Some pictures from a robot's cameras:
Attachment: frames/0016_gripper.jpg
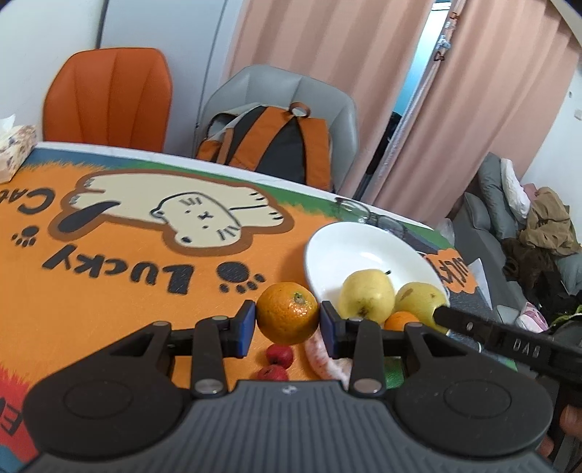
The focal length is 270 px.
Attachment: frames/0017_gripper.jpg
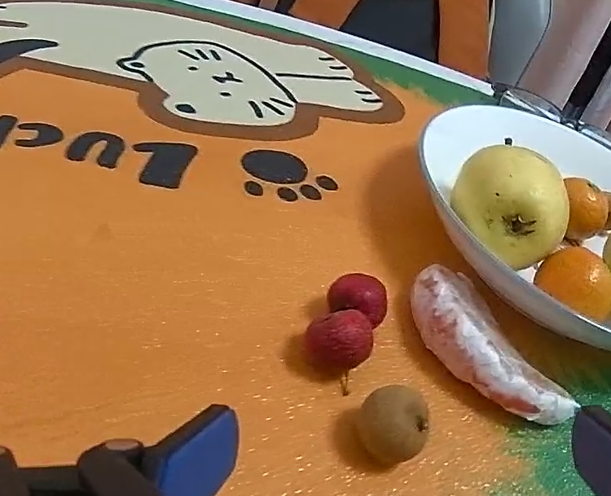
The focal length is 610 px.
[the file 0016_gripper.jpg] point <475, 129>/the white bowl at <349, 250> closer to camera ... the white bowl at <349, 250>
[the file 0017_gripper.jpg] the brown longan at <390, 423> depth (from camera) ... 20.0 centimeters
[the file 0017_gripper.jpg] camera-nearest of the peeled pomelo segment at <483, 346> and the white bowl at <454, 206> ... the peeled pomelo segment
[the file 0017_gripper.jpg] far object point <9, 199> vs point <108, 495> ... point <9, 199>
